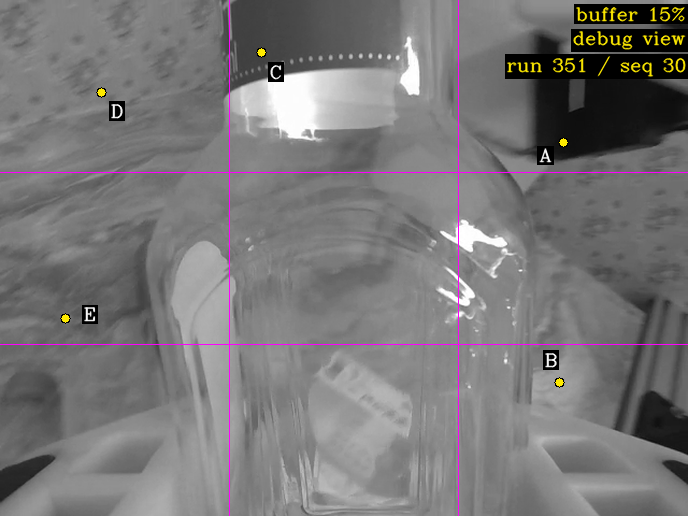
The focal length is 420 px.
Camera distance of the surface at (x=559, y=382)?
468 mm
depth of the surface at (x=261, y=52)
80 mm
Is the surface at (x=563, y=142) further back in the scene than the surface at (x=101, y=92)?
nope
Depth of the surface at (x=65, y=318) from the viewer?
352 mm
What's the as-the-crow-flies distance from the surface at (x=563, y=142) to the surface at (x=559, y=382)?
348 mm
